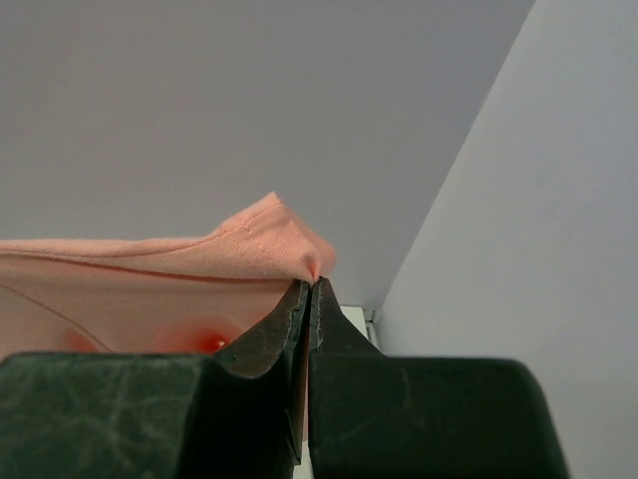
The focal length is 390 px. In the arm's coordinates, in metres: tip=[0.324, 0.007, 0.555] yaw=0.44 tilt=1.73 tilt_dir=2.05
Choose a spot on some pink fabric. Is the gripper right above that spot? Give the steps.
Pink fabric: pixel (189, 293)
Going straight down, the gripper lands at: (313, 286)
Error right in the picture ≈ -0.048 m
Error up in the picture ≈ 0.004 m
Picture right, in the arm's axes = (cos(yaw), sin(yaw)) = (cos(0.44), sin(0.44)) = (0.905, 0.426)
Picture up, in the arm's axes = (-sin(yaw), cos(yaw)) = (-0.426, 0.905)
Move = error right · picture right + error up · picture up = -0.048 · (0.905, 0.426) + 0.004 · (-0.426, 0.905) = (-0.045, -0.017) m
Goal = tip + move = (0.324, 0.007) + (-0.045, -0.017) = (0.279, -0.010) m
Distance to move = √((-0.045)² + (-0.017)²) = 0.048 m
Lined up (within 0.02 m)? 0.048 ≥ 0.02, so no
